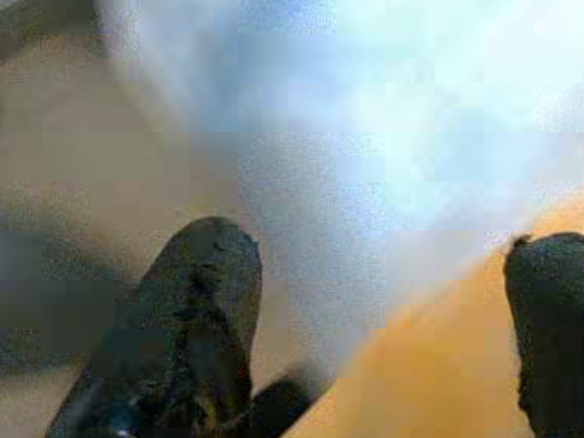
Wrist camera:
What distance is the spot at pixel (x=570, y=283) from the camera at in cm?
About 8.1 cm.
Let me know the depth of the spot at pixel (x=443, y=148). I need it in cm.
About 16.5 cm.
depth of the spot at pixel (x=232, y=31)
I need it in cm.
About 21.8 cm.
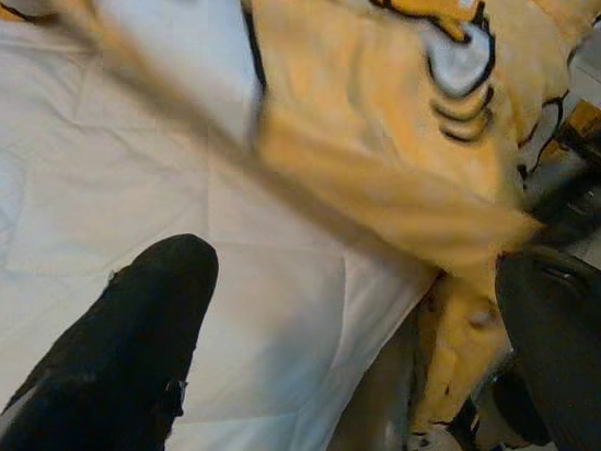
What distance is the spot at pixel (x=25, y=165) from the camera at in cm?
About 32.3 cm.
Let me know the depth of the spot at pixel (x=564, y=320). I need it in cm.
About 7.7 cm.
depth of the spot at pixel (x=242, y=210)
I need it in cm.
About 31.3 cm.
